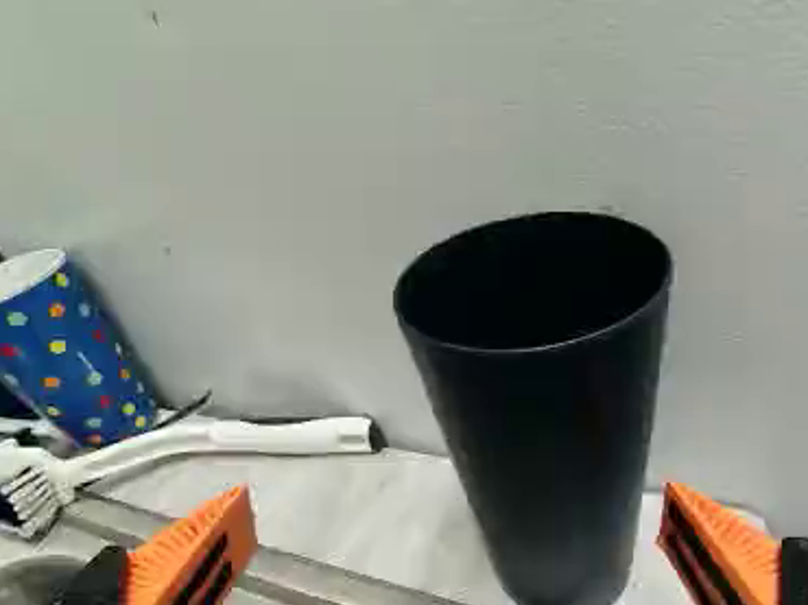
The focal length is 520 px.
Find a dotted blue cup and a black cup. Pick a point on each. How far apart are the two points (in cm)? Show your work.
Dotted blue cup: at (27, 315), depth ≈ 33.5 cm
Black cup: at (531, 315), depth ≈ 21.3 cm
Gap across the image ≈ 30.9 cm
Depth gap = 33.5 − 21.3 = 12.2 cm
Straight-line distance = √(gap across the image² + depth gap²) = √(30.9² + 12.2²) = 33.2 cm
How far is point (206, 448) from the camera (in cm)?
37.8
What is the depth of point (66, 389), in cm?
37.1
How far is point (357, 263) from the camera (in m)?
0.275
